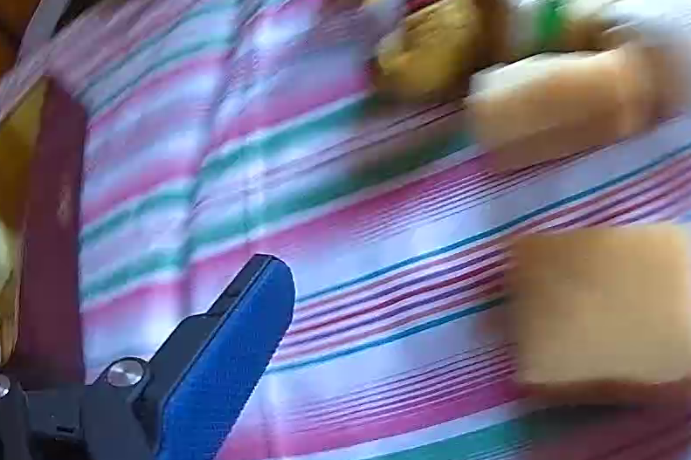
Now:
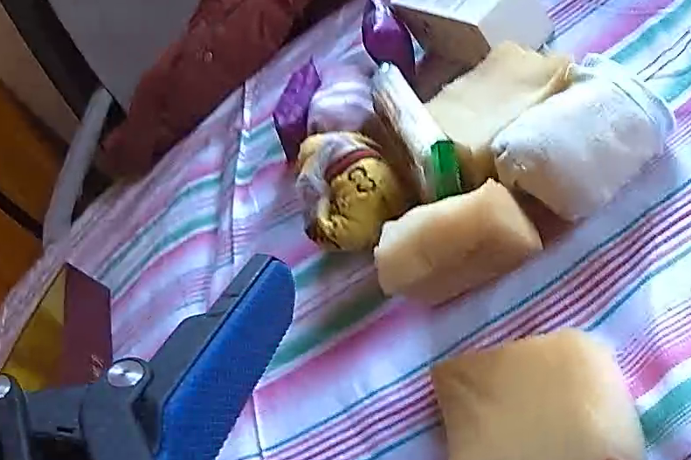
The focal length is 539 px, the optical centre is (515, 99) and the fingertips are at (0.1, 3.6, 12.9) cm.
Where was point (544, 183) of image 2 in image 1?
[658, 67]
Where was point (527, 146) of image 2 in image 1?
[645, 24]
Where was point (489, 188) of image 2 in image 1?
[613, 56]
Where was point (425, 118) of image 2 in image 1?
out of view
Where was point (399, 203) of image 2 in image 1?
[481, 52]
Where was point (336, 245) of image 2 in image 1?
[398, 84]
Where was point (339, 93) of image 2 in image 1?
out of view
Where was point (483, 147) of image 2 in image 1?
[588, 15]
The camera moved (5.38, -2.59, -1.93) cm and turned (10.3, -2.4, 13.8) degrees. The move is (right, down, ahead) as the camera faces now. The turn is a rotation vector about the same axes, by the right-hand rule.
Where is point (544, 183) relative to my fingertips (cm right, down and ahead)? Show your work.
Match in image 1: (658, 67)
Lens distortion: small
With the camera's turn undone = (658, 67) rotated by (-10.3, 2.4, -13.8) degrees = (682, 127)
Parallax in x = 682 - 544 = 138 px
Pixels from centre = 682 - 515 = 167 px
Depth = (focal length × move right - pixels from centre × move ahead) / parallax = (539 × 5.38 - 167 × (-1.93)) / 138 = (2899.82 - (-322.31)) / 138 = 3222.13 / 138 = 23.3 cm
Right of the camera = (x - centre x) × depth / focal length = (544 - 515) × 23.3 / 539 = 1.3 cm
Down from the camera = (y - centre y) × depth / focal length = (183 - 99) × 23.3 / 539 = 3.6 cm
From the fingertips = (right, down, depth) - fingertips = (1.3, 3.6, 23.3) - (0.1, 3.6, 12.9) = (1.2, 0.0, 10.4) cm
Between the fingers? no
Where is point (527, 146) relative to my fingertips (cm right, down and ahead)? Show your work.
Match in image 1: (645, 24)
Lens distortion: small
With the camera's turn undone = (645, 24) rotated by (-10.3, 2.4, -13.8) degrees = (657, 89)
Parallax in x = 657 - 527 = 130 px
Pixels from centre = 657 - 515 = 142 px
Depth = (focal length × move right - pixels from centre × move ahead) / parallax = (539 × 5.38 - 142 × (-1.93)) / 130 = (2899.82 - (-274.06)) / 130 = 3173.88 / 130 = 24.4 cm
Right of the camera = (x - centre x) × depth / focal length = (527 - 515) × 24.4 / 539 = 0.5 cm
Down from the camera = (y - centre y) × depth / focal length = (146 - 99) × 24.4 / 539 = 2.1 cm
From the fingertips = (right, down, depth) - fingertips = (0.5, 2.1, 24.4) - (0.1, 3.6, 12.9) = (0.4, -1.5, 11.5) cm
Between the fingers? no
